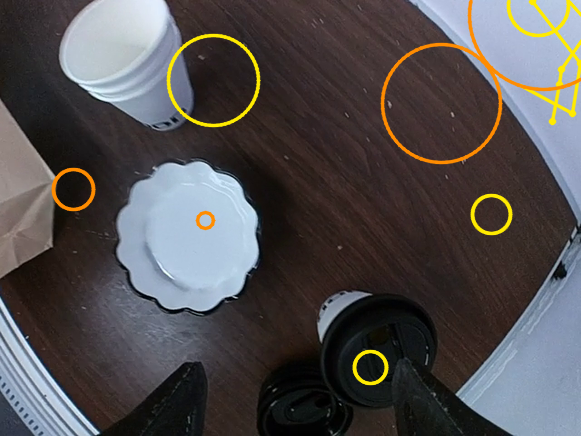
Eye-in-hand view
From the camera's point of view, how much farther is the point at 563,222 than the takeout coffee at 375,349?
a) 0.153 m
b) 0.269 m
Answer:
a) 0.153 m
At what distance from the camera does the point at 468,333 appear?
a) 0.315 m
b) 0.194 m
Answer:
a) 0.315 m
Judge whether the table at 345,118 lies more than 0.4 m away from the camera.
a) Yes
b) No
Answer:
b) No
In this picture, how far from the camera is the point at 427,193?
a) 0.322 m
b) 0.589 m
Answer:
a) 0.322 m
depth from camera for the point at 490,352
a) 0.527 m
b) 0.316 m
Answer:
b) 0.316 m
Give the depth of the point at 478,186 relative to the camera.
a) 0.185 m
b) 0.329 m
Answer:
b) 0.329 m
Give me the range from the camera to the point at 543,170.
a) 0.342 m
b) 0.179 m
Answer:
a) 0.342 m
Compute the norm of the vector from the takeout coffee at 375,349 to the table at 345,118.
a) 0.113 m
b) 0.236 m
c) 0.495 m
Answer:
b) 0.236 m
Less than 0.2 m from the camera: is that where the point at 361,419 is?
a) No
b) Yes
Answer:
a) No
